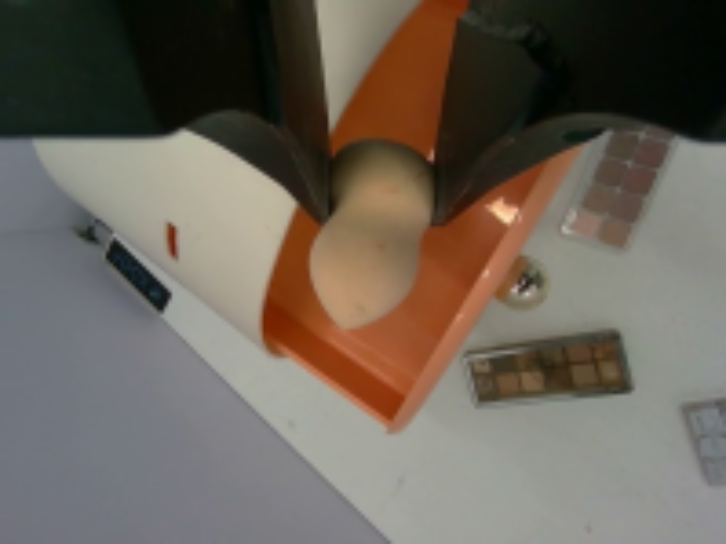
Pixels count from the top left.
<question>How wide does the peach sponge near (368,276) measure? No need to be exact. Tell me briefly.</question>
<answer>It's about 3 centimeters across.</answer>
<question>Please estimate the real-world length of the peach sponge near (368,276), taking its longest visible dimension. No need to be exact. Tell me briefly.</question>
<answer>Roughly 6 centimeters at its longest.</answer>
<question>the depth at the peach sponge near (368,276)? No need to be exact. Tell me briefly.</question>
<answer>12 centimeters, roughly.</answer>
